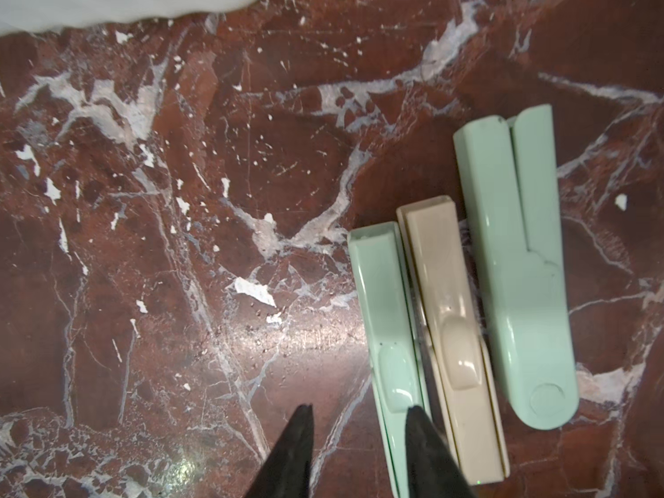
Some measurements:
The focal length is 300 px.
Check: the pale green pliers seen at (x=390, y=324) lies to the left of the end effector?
No
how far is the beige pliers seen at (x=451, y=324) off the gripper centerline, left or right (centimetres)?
4.3 centimetres to the right to line up with the beige pliers seen at (x=451, y=324).
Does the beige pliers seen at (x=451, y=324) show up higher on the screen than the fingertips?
Yes.
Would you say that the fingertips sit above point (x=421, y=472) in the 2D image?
Yes.
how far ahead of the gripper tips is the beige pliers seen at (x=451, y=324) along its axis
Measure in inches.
About 1.9 inches along the axis.
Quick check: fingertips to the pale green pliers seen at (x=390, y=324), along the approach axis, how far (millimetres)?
48 millimetres from the fingertips.
